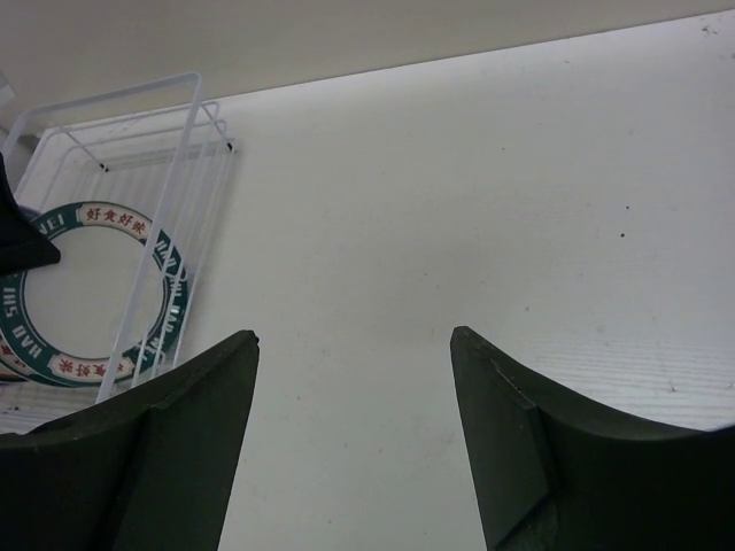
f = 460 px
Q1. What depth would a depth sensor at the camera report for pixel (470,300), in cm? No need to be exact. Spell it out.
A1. forty-one centimetres

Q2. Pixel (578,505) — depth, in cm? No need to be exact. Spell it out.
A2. six centimetres

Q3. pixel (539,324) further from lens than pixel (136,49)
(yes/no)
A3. no

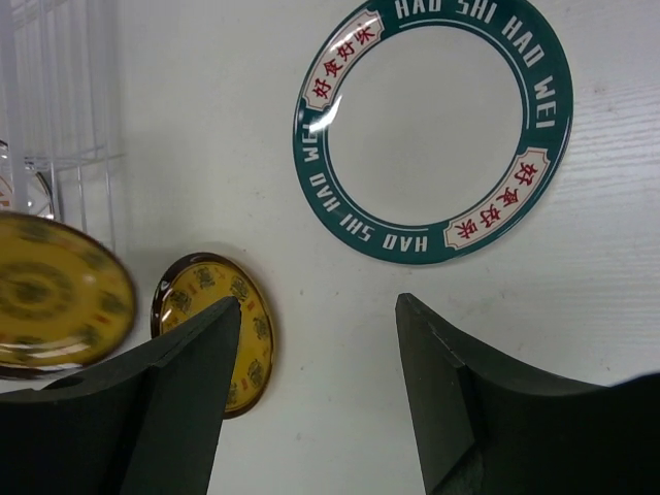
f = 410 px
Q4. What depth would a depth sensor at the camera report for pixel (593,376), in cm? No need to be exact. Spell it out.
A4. twenty-four centimetres

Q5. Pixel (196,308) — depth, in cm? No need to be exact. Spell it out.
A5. thirty-eight centimetres

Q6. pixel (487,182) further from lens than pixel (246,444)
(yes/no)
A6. no

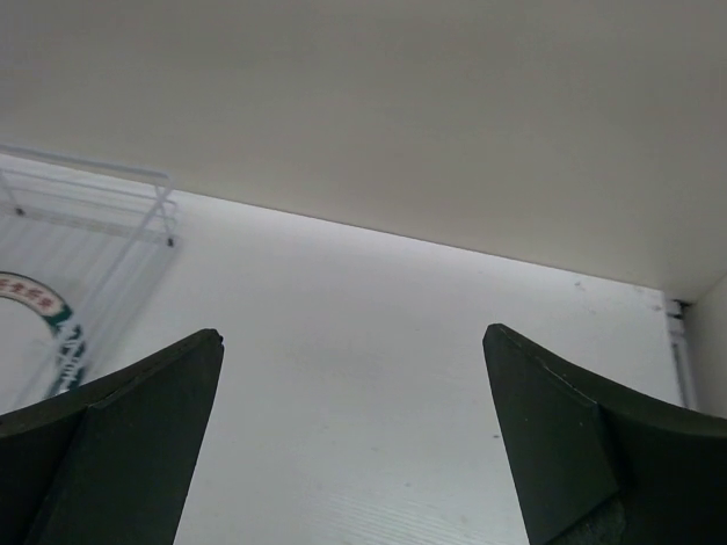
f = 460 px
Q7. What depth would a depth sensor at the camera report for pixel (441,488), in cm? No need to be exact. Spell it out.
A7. forty-four centimetres

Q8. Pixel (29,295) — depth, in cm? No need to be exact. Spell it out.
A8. forty-six centimetres

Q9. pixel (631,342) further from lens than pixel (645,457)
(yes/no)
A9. yes

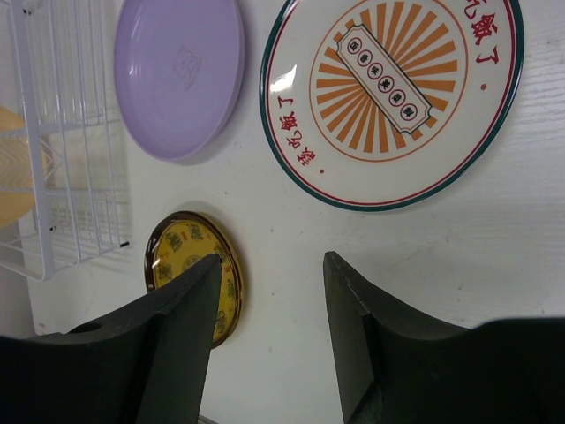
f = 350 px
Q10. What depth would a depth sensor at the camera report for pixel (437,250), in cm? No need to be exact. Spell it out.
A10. twenty-four centimetres

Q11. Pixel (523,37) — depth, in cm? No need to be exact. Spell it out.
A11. eighteen centimetres

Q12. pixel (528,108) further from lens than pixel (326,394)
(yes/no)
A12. no

